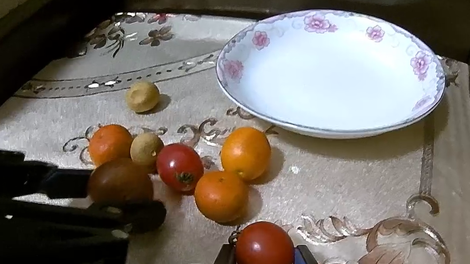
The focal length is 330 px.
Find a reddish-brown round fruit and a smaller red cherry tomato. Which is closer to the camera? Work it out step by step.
Reddish-brown round fruit: at (121, 180), depth ≈ 16.9 cm
Smaller red cherry tomato: at (180, 166), depth ≈ 19.3 cm
Depths: 16.9 < 19.3
Closer to the camera: reddish-brown round fruit
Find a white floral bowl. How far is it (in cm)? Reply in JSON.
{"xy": [315, 72], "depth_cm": 27.2}
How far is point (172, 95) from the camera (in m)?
0.273
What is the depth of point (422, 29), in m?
0.286
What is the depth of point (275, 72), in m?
0.272
